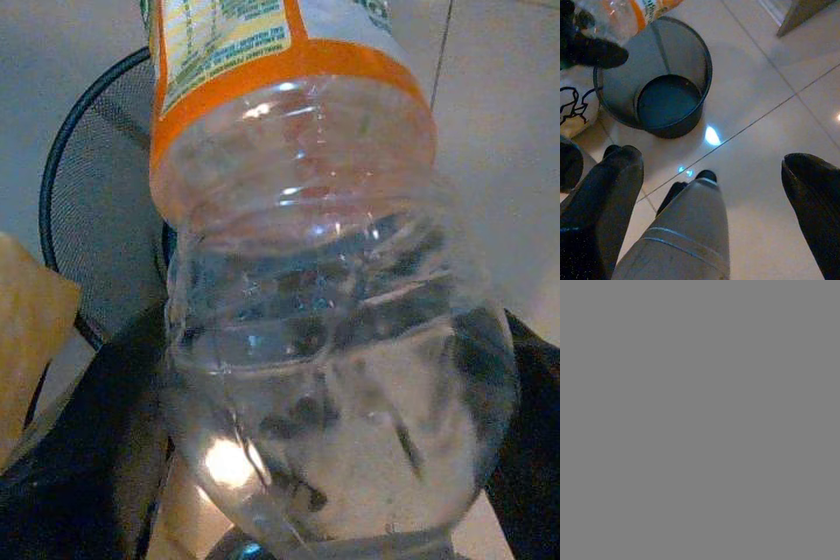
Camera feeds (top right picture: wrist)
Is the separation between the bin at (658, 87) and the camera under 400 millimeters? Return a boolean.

False

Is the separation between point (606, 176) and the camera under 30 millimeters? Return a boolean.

False

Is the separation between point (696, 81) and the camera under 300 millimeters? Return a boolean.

False

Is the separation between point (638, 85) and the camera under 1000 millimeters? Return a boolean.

True

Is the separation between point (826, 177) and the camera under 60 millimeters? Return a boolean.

False

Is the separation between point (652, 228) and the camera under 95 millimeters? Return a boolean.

False

